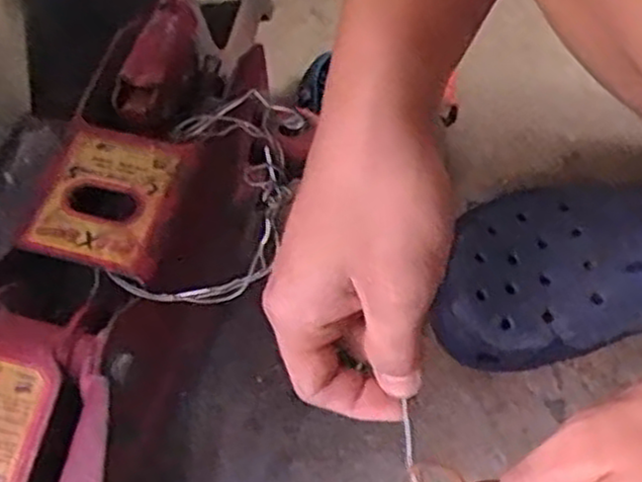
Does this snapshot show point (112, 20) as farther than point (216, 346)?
Yes

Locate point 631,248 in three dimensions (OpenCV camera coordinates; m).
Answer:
(0.193, 0.005, 0.486)

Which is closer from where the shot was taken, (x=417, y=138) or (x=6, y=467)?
(x=417, y=138)

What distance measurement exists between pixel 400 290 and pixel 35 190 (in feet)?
1.380

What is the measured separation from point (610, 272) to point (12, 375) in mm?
348

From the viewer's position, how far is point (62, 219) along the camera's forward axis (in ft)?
1.437

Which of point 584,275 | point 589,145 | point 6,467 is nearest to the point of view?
point 6,467

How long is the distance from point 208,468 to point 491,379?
0.636 ft

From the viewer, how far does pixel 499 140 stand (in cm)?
62.8

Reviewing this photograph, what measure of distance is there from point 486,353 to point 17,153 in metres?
0.402

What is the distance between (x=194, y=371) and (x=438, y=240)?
252mm

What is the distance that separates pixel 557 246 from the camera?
1.667 feet

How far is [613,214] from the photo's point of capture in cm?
51.3

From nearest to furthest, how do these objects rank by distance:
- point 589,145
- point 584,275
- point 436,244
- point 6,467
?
1. point 436,244
2. point 6,467
3. point 584,275
4. point 589,145

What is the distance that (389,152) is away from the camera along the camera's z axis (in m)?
0.301

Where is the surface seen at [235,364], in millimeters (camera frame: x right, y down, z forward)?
(-57, 81, 514)

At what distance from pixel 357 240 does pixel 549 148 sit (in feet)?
1.237

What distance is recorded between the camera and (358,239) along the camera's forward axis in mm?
299

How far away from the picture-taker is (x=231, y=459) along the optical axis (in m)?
0.494

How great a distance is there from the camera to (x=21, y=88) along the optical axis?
632 mm

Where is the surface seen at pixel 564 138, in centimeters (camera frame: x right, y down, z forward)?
(19.8, -8.3, 63.4)

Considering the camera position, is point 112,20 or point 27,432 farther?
point 112,20

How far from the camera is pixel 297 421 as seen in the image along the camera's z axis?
19.86 inches
